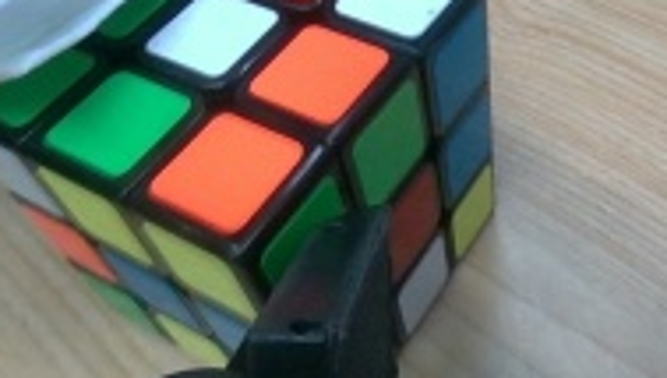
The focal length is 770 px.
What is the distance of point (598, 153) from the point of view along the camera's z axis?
157 millimetres

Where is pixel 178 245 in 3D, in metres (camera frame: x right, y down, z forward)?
(-0.016, 0.006, 0.084)

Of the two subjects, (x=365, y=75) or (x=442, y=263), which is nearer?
(x=365, y=75)

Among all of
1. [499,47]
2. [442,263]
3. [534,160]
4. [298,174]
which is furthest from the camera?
[499,47]

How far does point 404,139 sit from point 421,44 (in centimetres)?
1.1

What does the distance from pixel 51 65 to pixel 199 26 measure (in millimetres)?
18

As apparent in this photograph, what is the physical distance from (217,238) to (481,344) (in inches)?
2.83

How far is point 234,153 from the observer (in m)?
0.084

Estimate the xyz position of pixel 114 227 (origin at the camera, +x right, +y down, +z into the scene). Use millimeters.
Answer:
(-24, 5, 93)

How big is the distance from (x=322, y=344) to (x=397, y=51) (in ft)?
0.123

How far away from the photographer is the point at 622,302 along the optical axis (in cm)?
13.4

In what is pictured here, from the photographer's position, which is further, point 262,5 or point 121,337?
point 121,337

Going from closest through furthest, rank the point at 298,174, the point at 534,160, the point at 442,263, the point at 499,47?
the point at 298,174 < the point at 442,263 < the point at 534,160 < the point at 499,47

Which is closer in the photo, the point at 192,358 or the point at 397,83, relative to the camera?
the point at 397,83

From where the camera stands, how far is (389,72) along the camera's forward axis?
86 mm

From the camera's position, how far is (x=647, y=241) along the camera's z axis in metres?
0.141

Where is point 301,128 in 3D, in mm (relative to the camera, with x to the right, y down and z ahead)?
(-3, -6, 84)

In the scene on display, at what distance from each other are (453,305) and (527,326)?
0.015 metres

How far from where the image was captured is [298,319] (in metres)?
0.068

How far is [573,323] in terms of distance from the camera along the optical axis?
134mm

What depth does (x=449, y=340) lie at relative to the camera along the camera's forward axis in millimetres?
137

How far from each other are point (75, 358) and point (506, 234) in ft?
0.278

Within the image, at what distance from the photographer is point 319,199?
0.083 m
